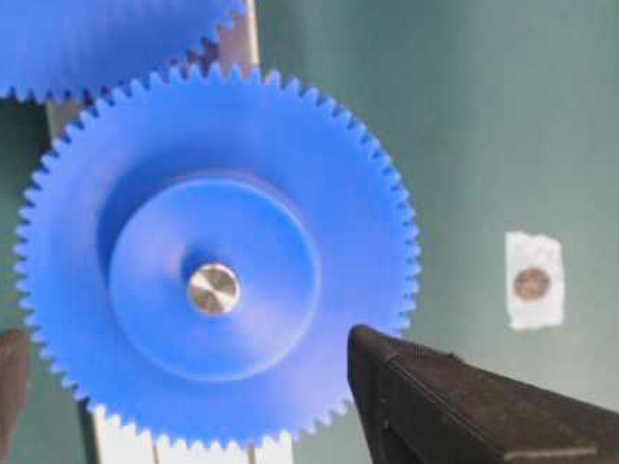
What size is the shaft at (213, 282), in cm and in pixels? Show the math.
Real size ≈ 1.0 cm
Edges: (213, 261), (213, 315)
Apparent size = 315 − 261 = 54 px
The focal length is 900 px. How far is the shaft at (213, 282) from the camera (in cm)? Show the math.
Distance = focal length × real size ÷ apparent size = 900 × 1.0 ÷ 54 = 16.7 cm
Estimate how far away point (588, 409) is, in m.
0.11
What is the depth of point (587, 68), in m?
0.28
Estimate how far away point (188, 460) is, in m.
0.32
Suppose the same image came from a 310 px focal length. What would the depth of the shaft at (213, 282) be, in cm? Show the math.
Distance = focal length × real size ÷ apparent size = 310 × 1.0 ÷ 54 = 5.7 cm
